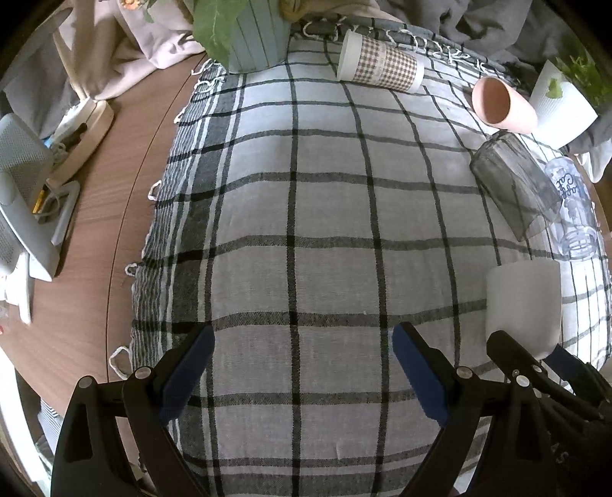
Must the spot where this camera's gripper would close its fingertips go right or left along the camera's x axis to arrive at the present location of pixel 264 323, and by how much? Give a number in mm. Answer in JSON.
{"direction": "left", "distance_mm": 25}

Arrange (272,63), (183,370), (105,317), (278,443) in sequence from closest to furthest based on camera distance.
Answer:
(183,370) → (278,443) → (105,317) → (272,63)

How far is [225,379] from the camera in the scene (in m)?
0.14

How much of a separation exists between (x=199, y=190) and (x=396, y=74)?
0.788 ft

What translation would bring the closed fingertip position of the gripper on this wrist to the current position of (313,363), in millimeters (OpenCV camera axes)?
(6, 32, 10)

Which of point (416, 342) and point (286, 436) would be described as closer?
point (416, 342)

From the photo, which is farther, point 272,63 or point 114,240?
point 272,63

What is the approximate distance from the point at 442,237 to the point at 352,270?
0.265 ft

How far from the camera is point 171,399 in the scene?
62mm

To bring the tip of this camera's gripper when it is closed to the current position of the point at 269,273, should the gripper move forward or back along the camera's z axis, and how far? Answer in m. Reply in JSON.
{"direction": "forward", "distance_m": 0.027}

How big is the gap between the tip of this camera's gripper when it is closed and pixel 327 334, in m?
0.03

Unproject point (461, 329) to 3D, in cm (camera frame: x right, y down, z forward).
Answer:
(11.8, 5.2, 14.1)

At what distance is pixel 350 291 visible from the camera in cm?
15.3

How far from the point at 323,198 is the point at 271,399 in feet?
0.48

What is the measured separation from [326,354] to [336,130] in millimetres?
189

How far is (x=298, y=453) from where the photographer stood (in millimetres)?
121

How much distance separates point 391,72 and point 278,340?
0.28m

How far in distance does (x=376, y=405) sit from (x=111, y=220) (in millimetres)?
290

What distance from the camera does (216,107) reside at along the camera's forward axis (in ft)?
0.70

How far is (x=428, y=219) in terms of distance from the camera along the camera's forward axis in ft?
0.55

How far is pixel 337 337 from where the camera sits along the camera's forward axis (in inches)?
5.70

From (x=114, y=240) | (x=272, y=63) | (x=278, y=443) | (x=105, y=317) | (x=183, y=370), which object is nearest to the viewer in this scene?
(x=183, y=370)

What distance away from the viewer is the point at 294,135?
0.19m

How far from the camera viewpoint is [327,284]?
15.5 centimetres

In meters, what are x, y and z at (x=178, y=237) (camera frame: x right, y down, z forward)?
(-0.099, -0.017, 0.166)

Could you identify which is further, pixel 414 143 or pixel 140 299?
pixel 414 143

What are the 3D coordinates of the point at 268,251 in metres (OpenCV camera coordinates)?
(-0.024, -0.006, 0.162)
